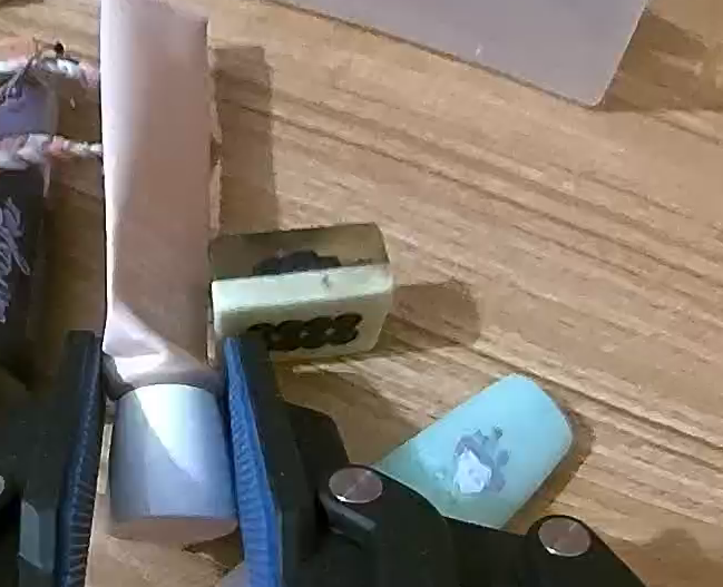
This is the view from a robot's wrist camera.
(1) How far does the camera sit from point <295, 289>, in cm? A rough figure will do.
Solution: approximately 12 cm
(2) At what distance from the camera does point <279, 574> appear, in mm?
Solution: approximately 72 mm
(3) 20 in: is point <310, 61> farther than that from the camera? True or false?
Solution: false
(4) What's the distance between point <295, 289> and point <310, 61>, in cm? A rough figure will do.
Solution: approximately 10 cm
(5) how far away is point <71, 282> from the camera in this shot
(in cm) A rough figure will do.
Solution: approximately 14 cm
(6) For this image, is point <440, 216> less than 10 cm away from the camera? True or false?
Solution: false
